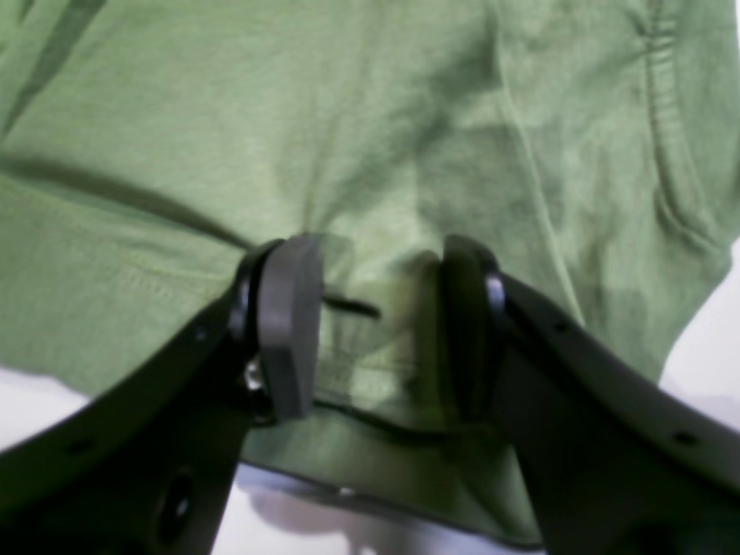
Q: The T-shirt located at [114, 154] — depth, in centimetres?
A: It's about 11.2 centimetres away.
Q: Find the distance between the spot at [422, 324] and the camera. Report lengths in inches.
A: I'd estimate 4.6 inches.
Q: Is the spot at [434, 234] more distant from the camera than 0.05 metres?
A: Yes
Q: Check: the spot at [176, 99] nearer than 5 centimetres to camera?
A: No
